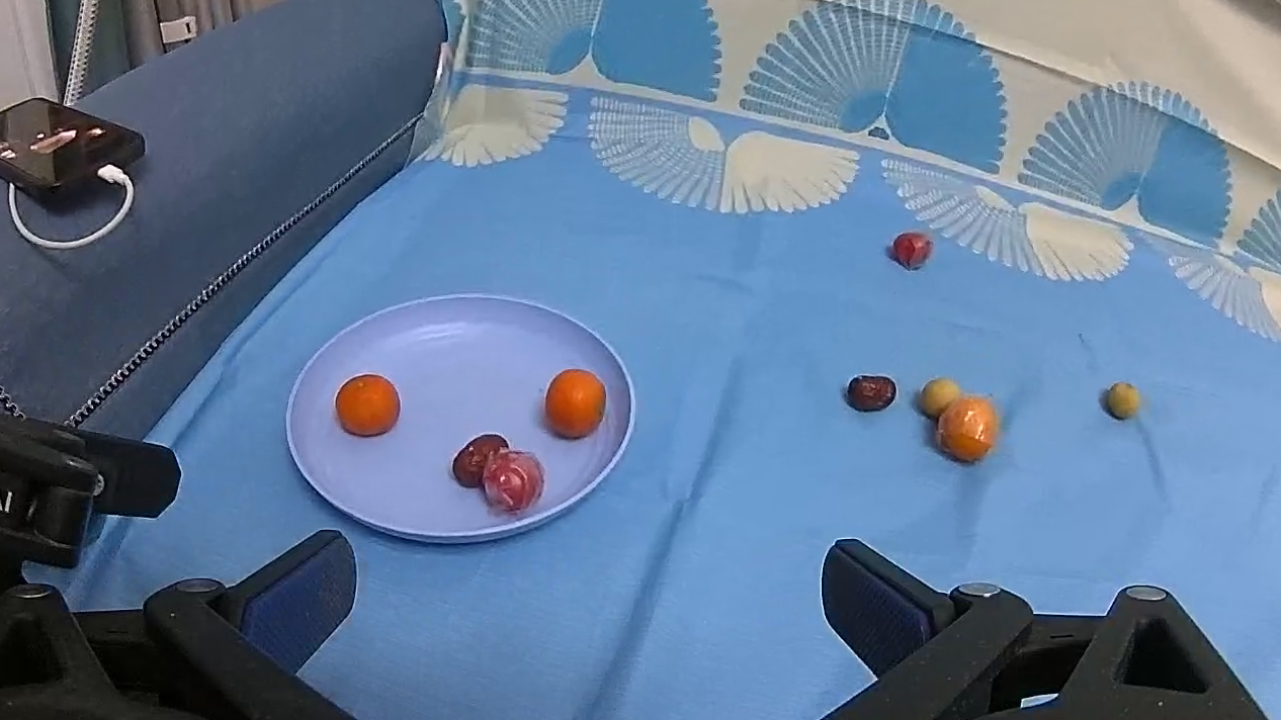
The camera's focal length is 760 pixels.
The red plastic-wrapped fruit at (514, 479) doesn't move. Which direction in the frame, up or down, does the lilac plate at (470, 365) have to travel to reach it? Down
At a 1 centimeter opening, is the red plastic-wrapped fruit at (514, 479) narrow enough for the gripper fingers? Reply YES or NO. NO
